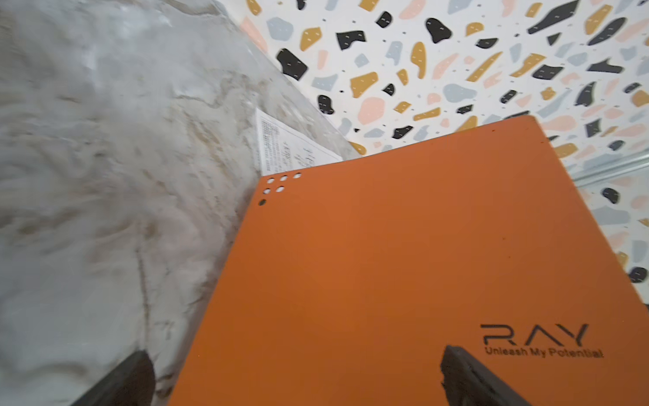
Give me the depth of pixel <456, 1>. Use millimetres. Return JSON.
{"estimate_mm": 412}
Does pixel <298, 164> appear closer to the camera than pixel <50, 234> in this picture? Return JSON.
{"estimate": false}
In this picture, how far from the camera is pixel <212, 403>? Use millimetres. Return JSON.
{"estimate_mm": 156}
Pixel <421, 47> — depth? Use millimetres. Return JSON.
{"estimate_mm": 463}
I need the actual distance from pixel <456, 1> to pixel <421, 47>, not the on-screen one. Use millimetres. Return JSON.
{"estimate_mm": 67}
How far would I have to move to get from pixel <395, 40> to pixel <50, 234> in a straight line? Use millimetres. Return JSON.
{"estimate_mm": 467}
